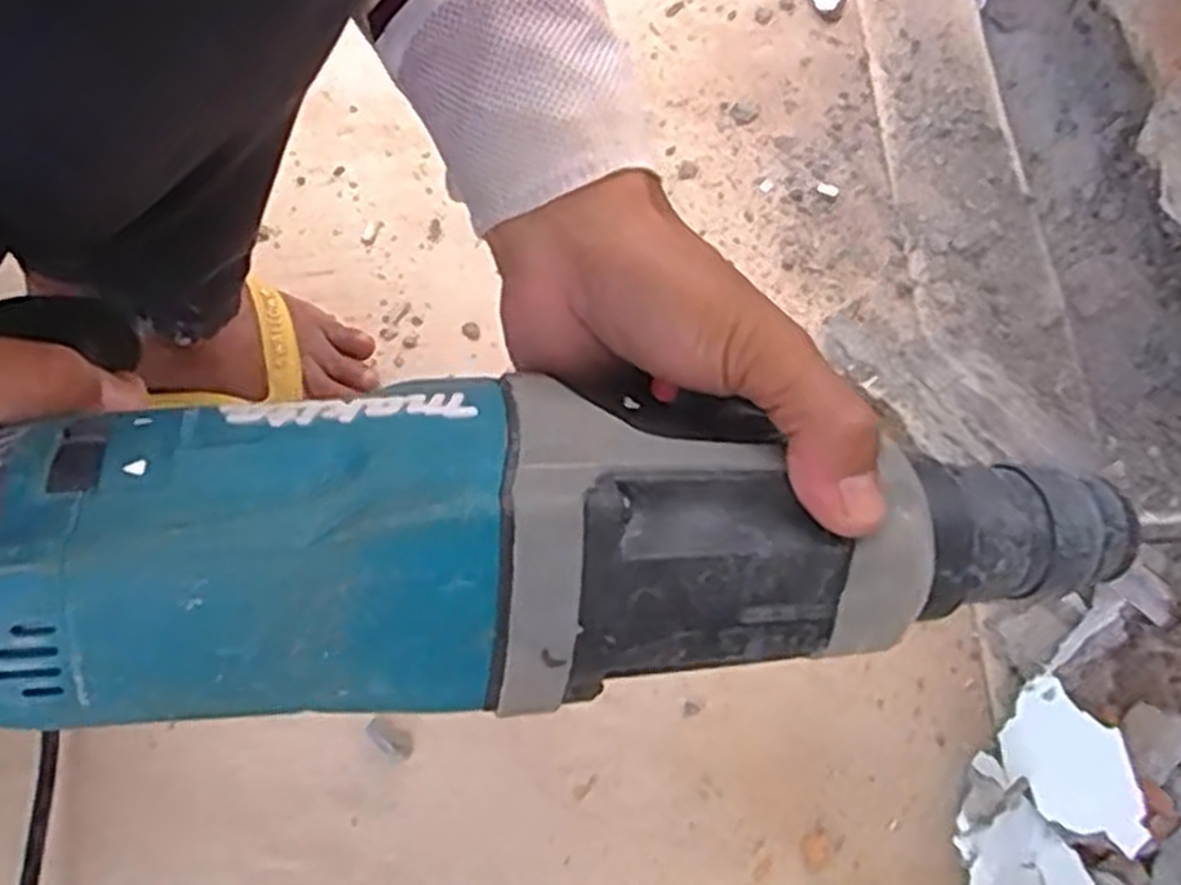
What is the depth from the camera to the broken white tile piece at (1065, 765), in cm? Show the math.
Edge pixels: (1009, 718), (1150, 838)
Real span across the line of sight ≈ 7.8 cm
Apparent span = √((1150 - 1009)² + (838 - 718)²) = 185 px
Focal length ≈ 950 px
Depth = focal length · real span / apparent span = 950 · 7.8 / 185 = 40.1 cm
